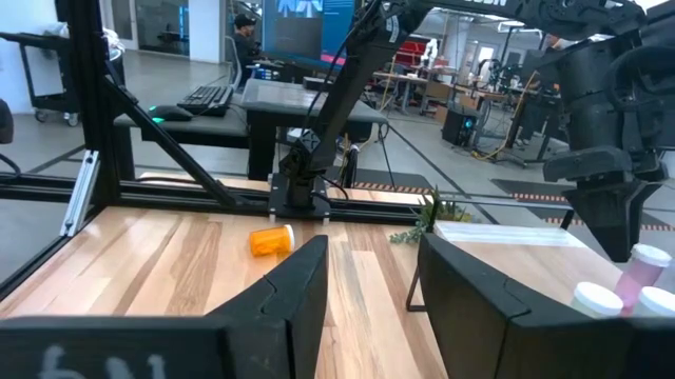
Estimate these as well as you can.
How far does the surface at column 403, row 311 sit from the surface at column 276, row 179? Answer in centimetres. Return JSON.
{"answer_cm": 44.3}
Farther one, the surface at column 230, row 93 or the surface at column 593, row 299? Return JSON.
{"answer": "surface at column 230, row 93"}
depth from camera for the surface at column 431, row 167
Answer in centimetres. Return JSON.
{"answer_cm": 386.4}
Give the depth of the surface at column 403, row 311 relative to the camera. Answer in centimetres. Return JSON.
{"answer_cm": 49.5}
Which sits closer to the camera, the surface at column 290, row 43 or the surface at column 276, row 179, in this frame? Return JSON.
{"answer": "surface at column 276, row 179"}
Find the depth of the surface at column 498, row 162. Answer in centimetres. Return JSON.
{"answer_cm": 446.8}
